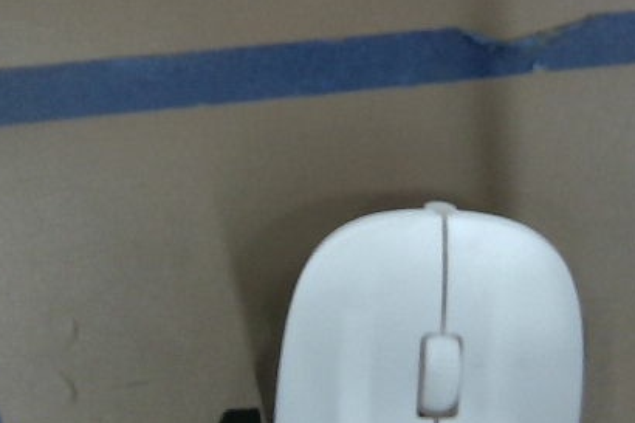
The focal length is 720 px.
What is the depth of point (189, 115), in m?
0.128
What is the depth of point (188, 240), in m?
0.136
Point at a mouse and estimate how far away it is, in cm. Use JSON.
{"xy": [429, 385], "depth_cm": 13.0}
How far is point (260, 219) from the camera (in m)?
0.136
